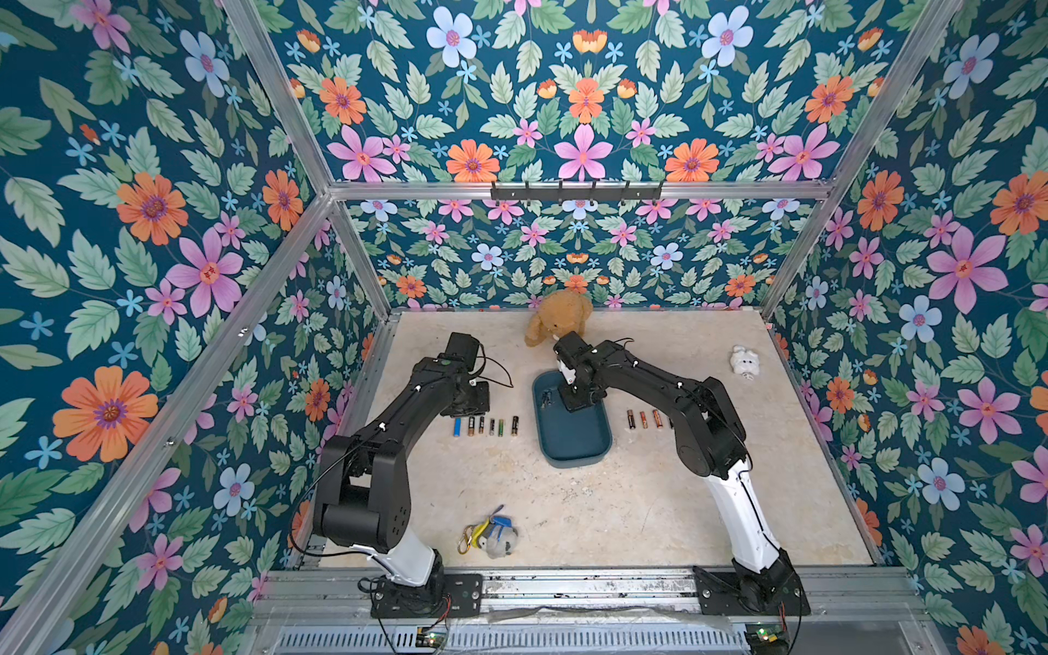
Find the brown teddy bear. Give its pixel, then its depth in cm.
(558, 310), 98.2 cm
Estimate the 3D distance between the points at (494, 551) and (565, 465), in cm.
23.5
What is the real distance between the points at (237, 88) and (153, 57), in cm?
15.4
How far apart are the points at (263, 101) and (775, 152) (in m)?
1.065
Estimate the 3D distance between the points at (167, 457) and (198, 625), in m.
0.306
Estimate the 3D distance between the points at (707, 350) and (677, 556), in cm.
56.6
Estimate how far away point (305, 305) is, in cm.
91.2
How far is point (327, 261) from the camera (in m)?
0.998
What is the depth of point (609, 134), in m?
0.867
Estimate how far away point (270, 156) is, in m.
0.790
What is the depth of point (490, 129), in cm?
85.3
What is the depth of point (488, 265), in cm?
114.5
